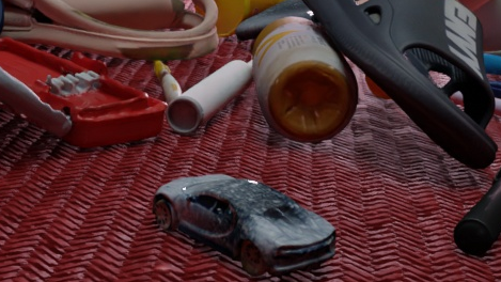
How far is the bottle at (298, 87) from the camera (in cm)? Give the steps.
Opposite edges: (304, 19), (304, 142)
True size ≈ 9.3 cm
Size in pixels = 142 − 19 = 123 px
Focal length ≈ 980 px
Depth = focal length × true size ÷ size in pixels = 980 × 9.3 ÷ 123 = 74.1 cm
